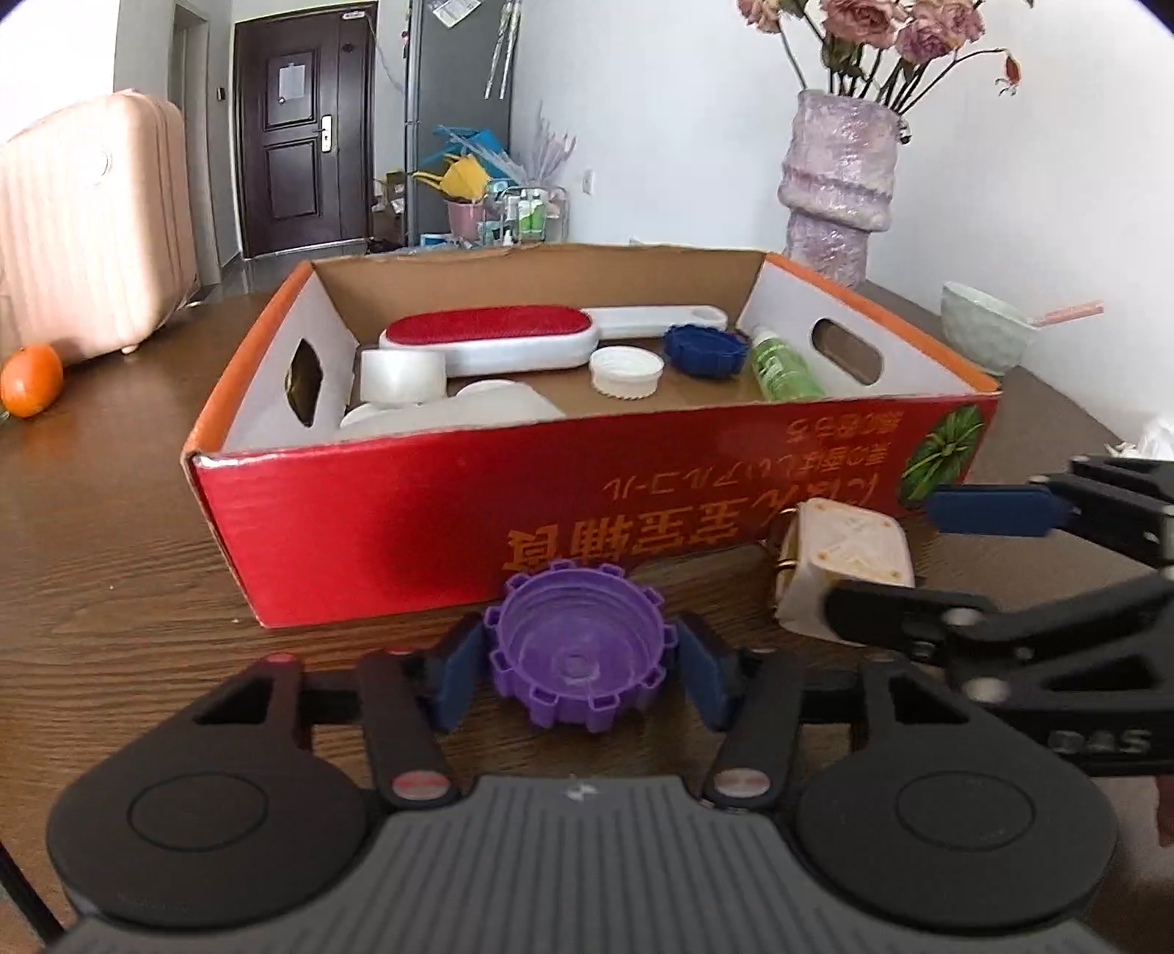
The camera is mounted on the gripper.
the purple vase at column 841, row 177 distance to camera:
47 cm
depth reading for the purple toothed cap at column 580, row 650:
15 cm
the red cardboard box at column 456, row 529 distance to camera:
16 cm
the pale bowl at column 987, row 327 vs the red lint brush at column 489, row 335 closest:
The red lint brush
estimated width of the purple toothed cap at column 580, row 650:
5 cm
